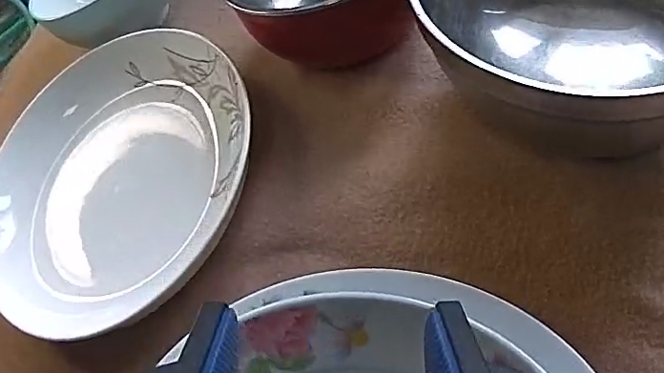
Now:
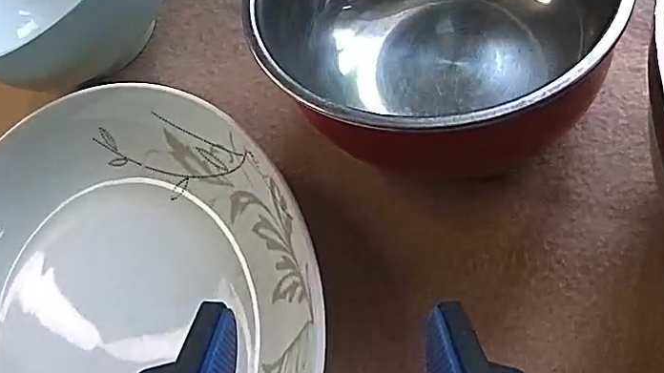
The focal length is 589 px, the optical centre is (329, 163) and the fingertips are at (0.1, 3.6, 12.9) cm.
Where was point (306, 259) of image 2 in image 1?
[245, 115]
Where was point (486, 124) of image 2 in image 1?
[331, 7]
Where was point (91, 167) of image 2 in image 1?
[120, 87]
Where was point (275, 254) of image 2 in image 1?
[231, 115]
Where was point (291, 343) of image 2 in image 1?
[234, 163]
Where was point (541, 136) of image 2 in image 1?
[382, 33]
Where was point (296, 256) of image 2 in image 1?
[241, 113]
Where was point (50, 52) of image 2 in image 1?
[97, 16]
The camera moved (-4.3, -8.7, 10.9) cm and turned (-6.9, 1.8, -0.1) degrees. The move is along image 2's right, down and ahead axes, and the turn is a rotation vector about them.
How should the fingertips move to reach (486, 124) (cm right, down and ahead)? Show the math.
Match in image 1: (331, 7)
Lens distortion: small
With the camera's turn undone = (331, 7) rotated by (6.9, -1.8, 0.1) degrees = (313, -72)
Shift in y = -72 − 124 = -196 px
Pixels from centre = -72 − 163 = -235 px
Depth = (focal length × move down − pixels from centre × move ahead) ÷ shift = (589 × (-8.7) − (-235) × 10.9) ÷ (-196) = (-5124.3 − (-2561.5)) ÷ (-196) = -2562.8 ÷ (-196) = 13.1 cm
Right of the camera = (x − centre x) × depth ÷ focal length = (486 − 329) × 13.1 ÷ 589 = 3.5 cm
Down from the camera = (y − centre y) × depth ÷ focal length = (124 − 163) × 13.1 ÷ 589 = -0.9 cm
From the fingertips = (right, down, depth) − fingertips = (3.5, -0.9, 13.1) − (0.1, 3.6, 12.9) = (3.4, -4.5, 0.2) cm
Between the fingers? no
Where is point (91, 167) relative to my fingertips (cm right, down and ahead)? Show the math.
Match in image 1: (120, 87)
Lens distortion: large, but it mostly cancels out here
With the camera's turn undone = (120, 87) rotated by (6.9, -1.8, 0.1) degrees = (94, 12)
Shift in y = 12 − 167 = -155 px
Pixels from centre = 12 − 163 = -151 px
Depth = (focal length × move down − pixels from centre × move ahead) ÷ shift = (589 × (-8.7) − (-151) × 10.9) ÷ (-155) = (-5124.3 − (-1645.9)) ÷ (-155) = -3478.4 ÷ (-155) = 22.4 cm
Right of the camera ≈ -9.6 cm
Down from the camera ≈ 0.1 cm
From the fingertips = (right, down, depth) − fingertips = (-9.6, 0.1, 22.4) − (0.1, 3.6, 12.9) = (-9.7, -3.5, 9.5) cm
Between the fingers? no
